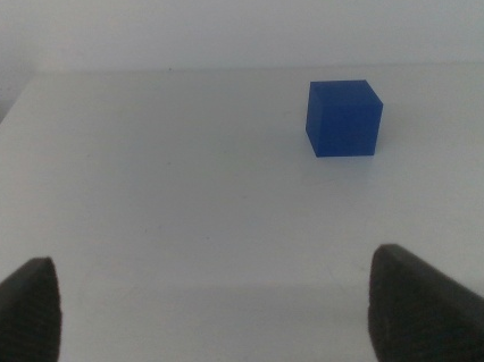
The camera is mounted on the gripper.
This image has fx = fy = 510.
Current distance from fingertips to the blue cube @ (344, 102)? Give it in cm.
Answer: 34.5
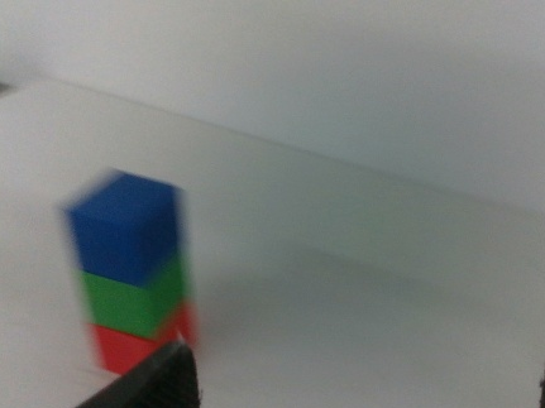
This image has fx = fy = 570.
Current distance from fingertips to the blue cube @ (122, 219)? Give it in cm.
Answer: 24.8
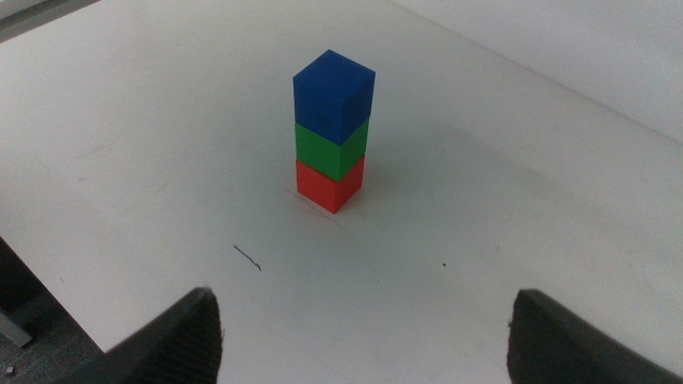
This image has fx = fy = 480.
Current distance from fingertips to the green cube @ (331, 158)? Give it in cm.
Answer: 31.8
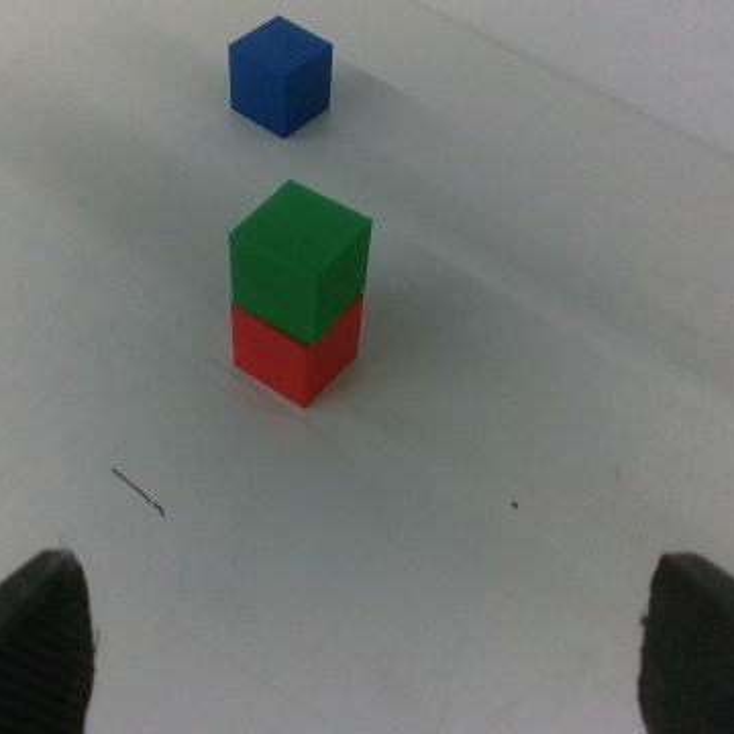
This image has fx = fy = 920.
Current distance from fingertips to the red cube @ (296, 368)? Give it in cm.
Answer: 36.1
